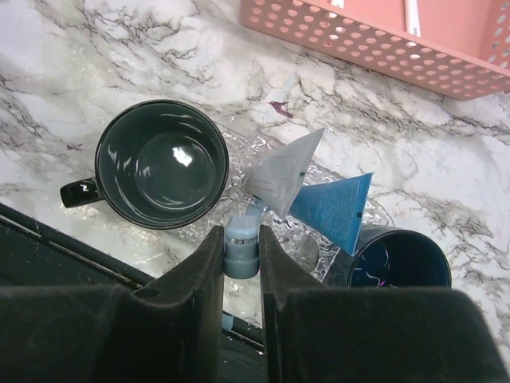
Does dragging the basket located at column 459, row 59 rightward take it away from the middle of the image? yes
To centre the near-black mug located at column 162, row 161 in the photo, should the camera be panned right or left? left
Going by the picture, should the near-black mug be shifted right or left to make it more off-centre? left
